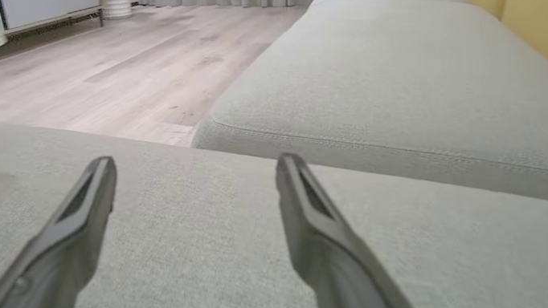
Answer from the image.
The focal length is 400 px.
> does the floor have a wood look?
yes, it does
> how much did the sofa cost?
can't tell from the photo
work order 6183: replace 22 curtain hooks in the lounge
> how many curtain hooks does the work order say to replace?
the work order says to replace 22 curtain hooks.
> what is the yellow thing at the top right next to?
the grey sofa cushion
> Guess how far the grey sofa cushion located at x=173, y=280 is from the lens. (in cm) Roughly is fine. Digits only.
23
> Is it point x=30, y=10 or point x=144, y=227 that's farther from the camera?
point x=30, y=10
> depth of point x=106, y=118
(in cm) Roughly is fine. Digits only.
137
